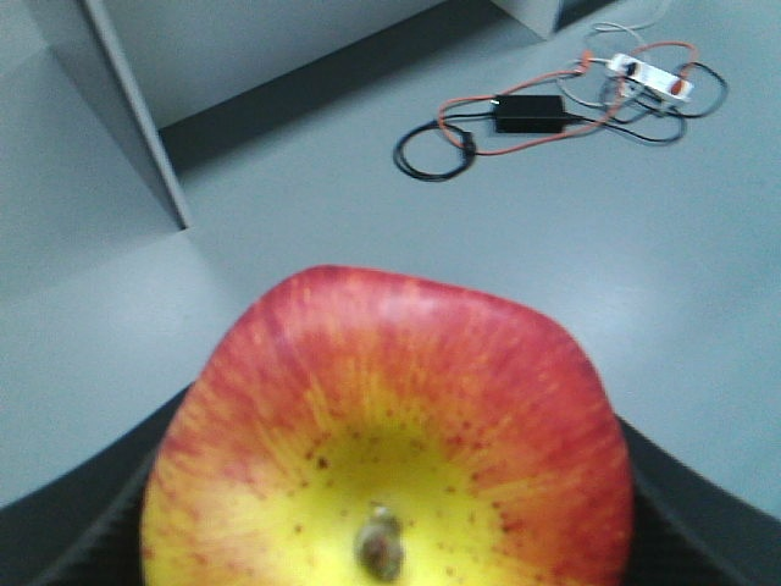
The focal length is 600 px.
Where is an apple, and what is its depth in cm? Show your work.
Pixel: (392, 427)
Endpoints: (170, 426), (618, 426)
Apparent size = 618 - 170 = 448 px
True size: about 6.0 cm
Depth = focal length * true size / apparent size = 600 * 6.0 / 448 = 8.0 cm
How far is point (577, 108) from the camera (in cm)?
160.1
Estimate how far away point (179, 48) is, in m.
1.38
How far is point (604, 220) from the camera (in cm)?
139.8
